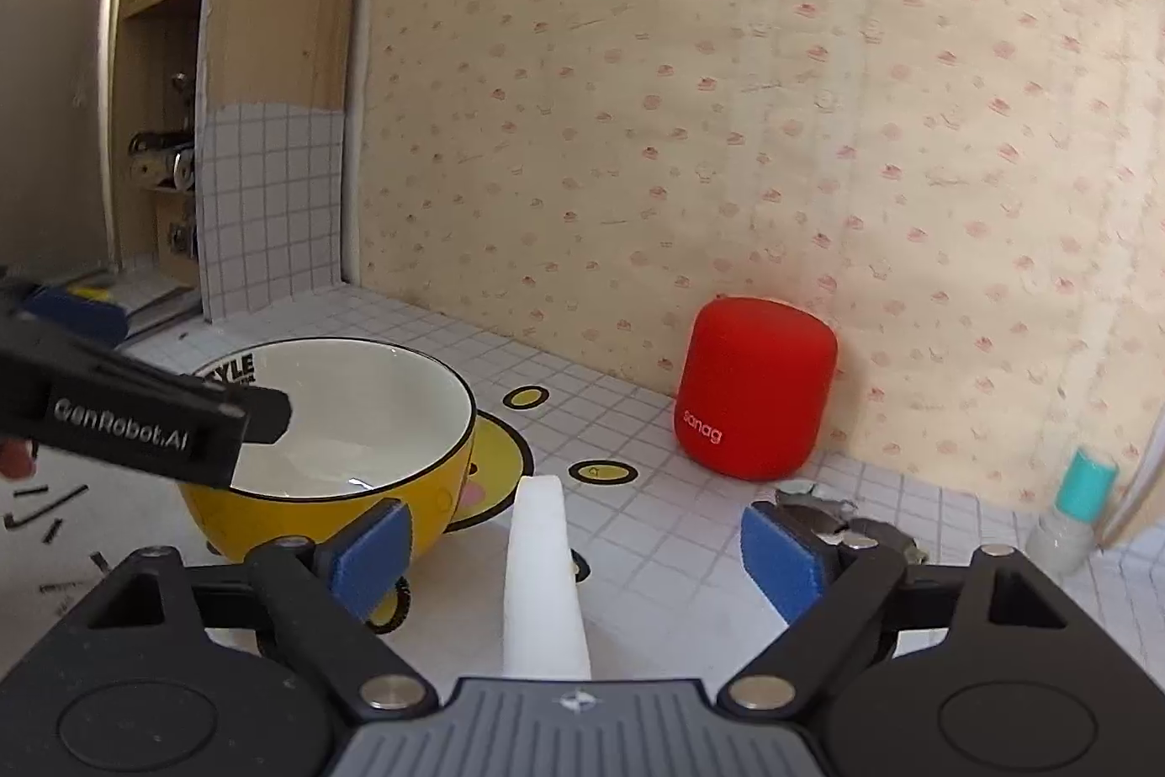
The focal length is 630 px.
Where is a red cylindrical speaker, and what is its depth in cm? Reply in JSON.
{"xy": [758, 370], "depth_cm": 28.9}
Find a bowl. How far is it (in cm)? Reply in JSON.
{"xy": [379, 423], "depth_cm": 24.9}
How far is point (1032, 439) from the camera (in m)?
0.281
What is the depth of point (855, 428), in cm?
34.0
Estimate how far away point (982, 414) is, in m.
0.296
